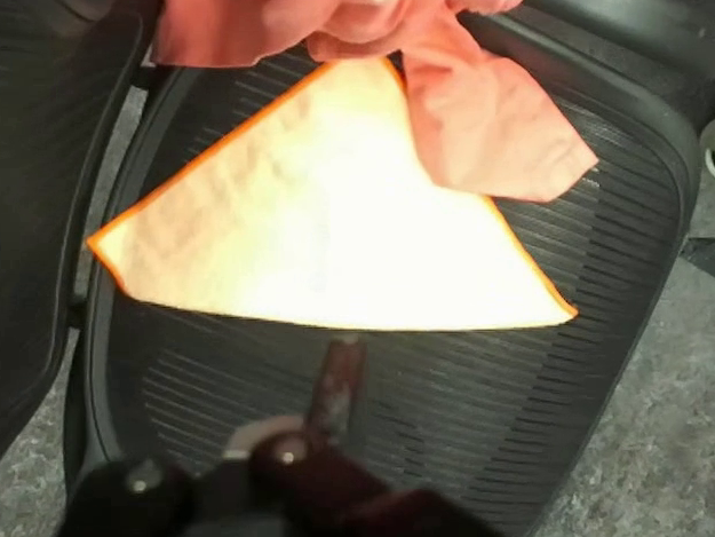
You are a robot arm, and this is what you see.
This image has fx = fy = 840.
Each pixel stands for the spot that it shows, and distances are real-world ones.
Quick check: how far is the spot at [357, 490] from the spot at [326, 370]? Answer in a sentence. The distance from the spot at [357, 490] to the spot at [326, 370] is 0.039 metres.
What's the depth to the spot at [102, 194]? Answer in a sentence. The spot at [102, 194] has a depth from the camera of 0.697 metres.
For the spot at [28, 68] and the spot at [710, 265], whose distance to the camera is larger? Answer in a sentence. In terms of distance to the camera, between the spot at [28, 68] and the spot at [710, 265] the larger belongs to the spot at [710, 265].
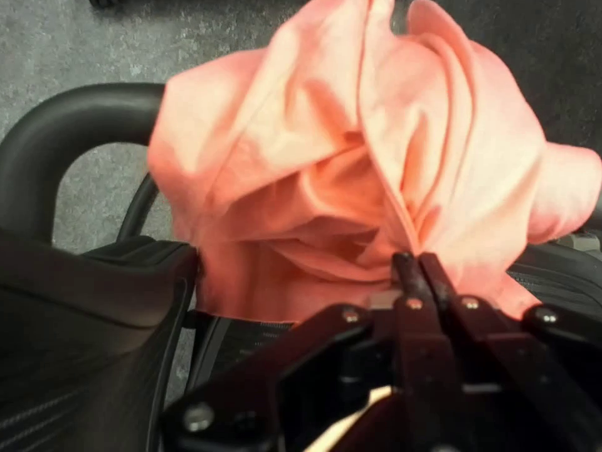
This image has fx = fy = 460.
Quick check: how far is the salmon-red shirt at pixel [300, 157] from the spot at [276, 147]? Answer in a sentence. The distance from the salmon-red shirt at pixel [300, 157] to the spot at [276, 147] is 0.009 metres.
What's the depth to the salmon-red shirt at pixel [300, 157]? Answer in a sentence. The salmon-red shirt at pixel [300, 157] has a depth from the camera of 0.165 metres.
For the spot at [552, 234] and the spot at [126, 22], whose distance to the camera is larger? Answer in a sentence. In terms of distance to the camera, between the spot at [552, 234] and the spot at [126, 22] the larger belongs to the spot at [126, 22].
